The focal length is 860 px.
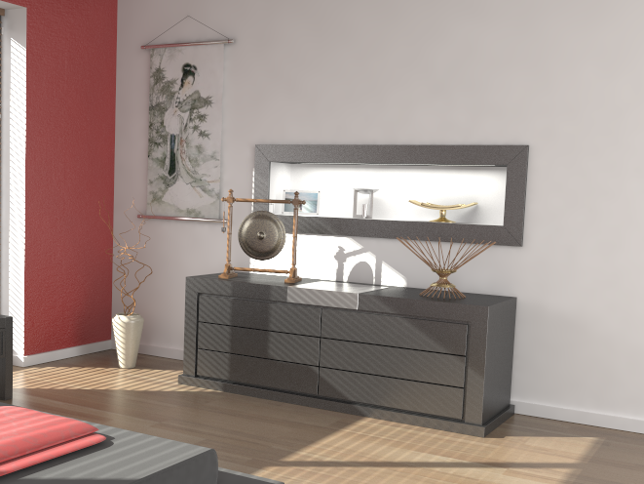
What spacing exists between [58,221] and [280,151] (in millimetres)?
1443

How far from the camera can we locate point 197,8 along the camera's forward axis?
5.35 metres

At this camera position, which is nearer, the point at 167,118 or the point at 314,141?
the point at 314,141

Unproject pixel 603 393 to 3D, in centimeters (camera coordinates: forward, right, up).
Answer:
(435, 138, -75)

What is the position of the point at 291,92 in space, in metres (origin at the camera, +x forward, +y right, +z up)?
(5.07, -0.18, 0.87)

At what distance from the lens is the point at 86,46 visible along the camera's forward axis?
17.7 feet

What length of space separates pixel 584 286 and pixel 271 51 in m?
2.21

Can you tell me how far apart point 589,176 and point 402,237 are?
1.00 meters

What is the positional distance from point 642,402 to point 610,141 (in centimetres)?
126

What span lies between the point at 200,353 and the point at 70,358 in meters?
1.10

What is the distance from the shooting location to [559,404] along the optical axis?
4.44 metres

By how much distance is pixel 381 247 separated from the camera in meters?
4.85

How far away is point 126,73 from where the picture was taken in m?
5.61

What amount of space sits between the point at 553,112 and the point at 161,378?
2559 millimetres

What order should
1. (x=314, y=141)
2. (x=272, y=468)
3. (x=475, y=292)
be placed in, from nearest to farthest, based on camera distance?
1. (x=272, y=468)
2. (x=475, y=292)
3. (x=314, y=141)

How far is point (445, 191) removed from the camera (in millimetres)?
4936

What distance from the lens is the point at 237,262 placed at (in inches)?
208

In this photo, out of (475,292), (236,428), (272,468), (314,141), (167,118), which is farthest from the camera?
(167,118)

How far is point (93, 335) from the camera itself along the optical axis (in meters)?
5.58

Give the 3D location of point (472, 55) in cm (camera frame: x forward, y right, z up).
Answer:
(459, 77, 96)

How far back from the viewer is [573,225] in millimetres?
4388

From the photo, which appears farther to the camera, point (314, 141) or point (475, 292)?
point (314, 141)

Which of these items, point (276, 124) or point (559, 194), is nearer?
point (559, 194)
